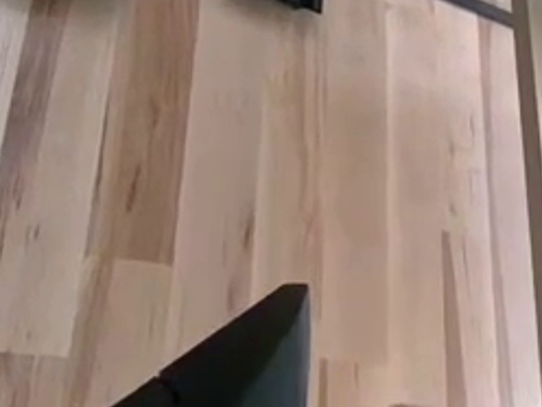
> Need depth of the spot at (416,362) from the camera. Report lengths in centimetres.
42.4 centimetres.
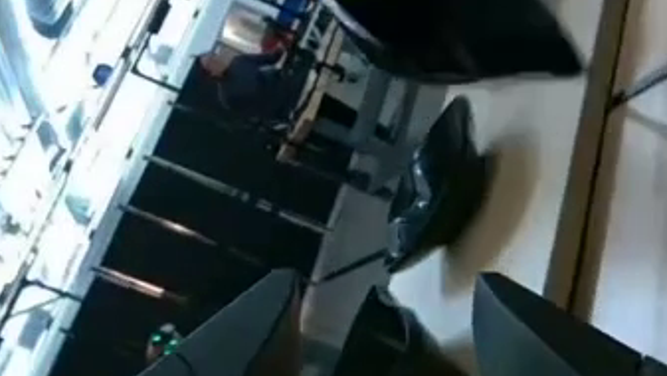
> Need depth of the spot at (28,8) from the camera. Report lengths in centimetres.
349.4 centimetres.
